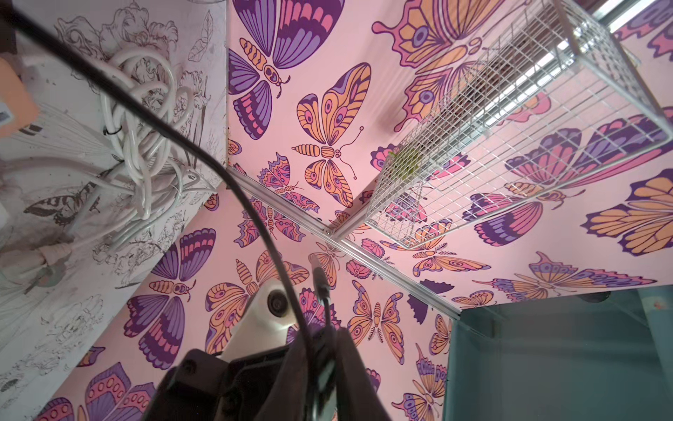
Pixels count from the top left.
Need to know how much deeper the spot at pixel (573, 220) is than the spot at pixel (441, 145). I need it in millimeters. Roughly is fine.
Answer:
80 millimetres
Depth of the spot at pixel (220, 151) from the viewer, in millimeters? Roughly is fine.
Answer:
587 millimetres
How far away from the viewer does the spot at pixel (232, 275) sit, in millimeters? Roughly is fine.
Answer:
661 millimetres
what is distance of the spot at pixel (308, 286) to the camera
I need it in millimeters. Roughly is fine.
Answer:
715 millimetres
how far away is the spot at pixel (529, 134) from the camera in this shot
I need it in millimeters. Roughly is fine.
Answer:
363 millimetres
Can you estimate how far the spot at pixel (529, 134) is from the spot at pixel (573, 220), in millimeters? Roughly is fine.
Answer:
231 millimetres
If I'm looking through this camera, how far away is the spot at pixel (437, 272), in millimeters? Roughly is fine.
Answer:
761 millimetres
